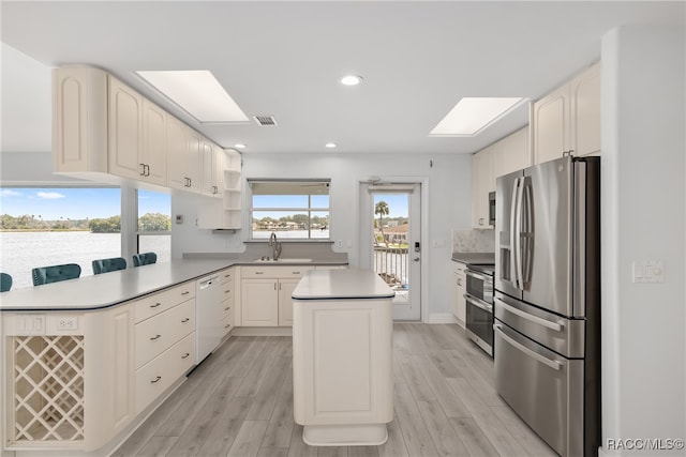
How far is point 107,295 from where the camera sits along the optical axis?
7.47 feet

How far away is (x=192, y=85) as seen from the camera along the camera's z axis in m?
3.25

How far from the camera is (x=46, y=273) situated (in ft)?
9.71

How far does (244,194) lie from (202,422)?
3.26 metres

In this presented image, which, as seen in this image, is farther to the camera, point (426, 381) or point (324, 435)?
point (426, 381)

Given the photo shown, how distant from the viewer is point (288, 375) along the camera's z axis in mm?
3307

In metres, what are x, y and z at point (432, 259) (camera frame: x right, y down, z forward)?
(1.29, 0.45, 5.14)

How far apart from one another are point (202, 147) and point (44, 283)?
201cm

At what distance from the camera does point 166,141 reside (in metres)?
3.31

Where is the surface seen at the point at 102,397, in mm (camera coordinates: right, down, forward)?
(-1388, 977, 2061)

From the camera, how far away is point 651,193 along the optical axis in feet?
6.38

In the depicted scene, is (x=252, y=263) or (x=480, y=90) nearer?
(x=480, y=90)

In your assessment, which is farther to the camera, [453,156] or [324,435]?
[453,156]

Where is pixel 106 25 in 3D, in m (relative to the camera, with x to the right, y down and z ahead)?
(-1.28, -1.10, 1.93)

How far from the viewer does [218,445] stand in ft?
7.30

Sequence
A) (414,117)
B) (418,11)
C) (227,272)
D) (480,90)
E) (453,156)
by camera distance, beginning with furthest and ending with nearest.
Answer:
(453,156)
(227,272)
(414,117)
(480,90)
(418,11)

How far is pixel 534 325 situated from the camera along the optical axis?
2303 millimetres

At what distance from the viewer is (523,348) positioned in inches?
94.7

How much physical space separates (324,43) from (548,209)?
1.67m

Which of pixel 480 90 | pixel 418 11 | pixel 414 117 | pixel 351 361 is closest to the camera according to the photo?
pixel 418 11

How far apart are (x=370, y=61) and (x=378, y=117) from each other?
1.19 m

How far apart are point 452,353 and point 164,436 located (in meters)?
2.82

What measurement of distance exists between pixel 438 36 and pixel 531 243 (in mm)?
1400
